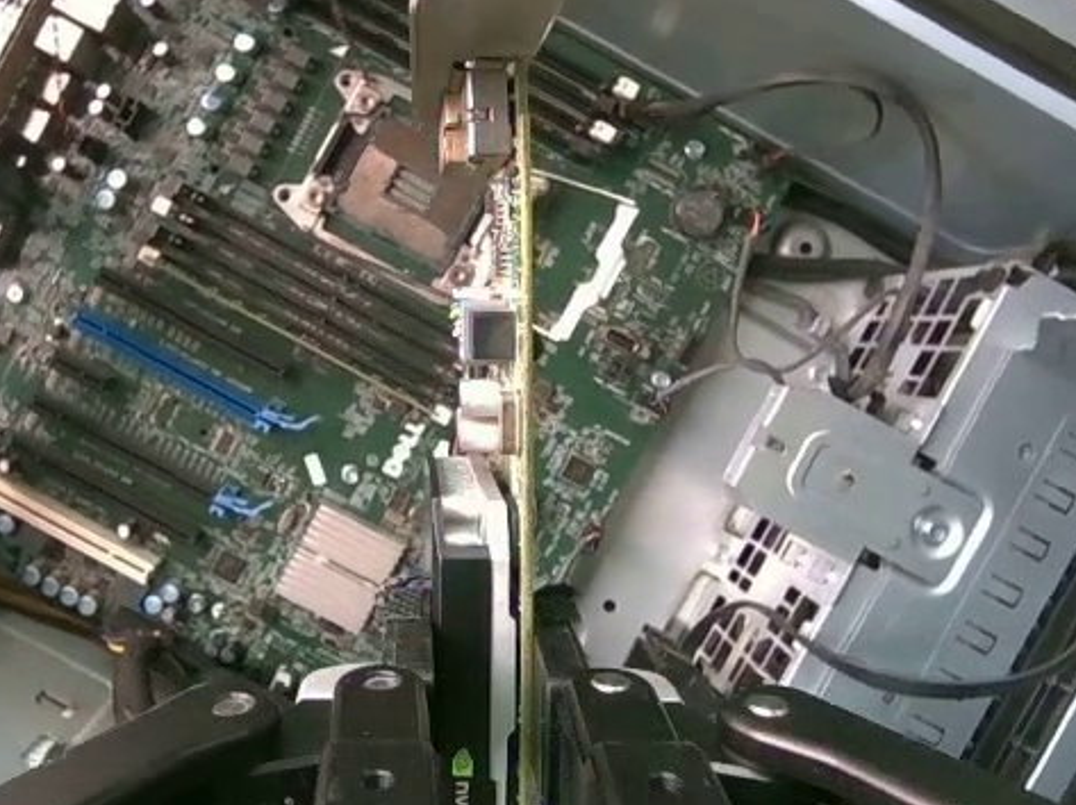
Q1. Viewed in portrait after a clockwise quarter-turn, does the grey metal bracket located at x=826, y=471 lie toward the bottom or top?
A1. bottom

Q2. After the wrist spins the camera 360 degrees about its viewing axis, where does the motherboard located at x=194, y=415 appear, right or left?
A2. left

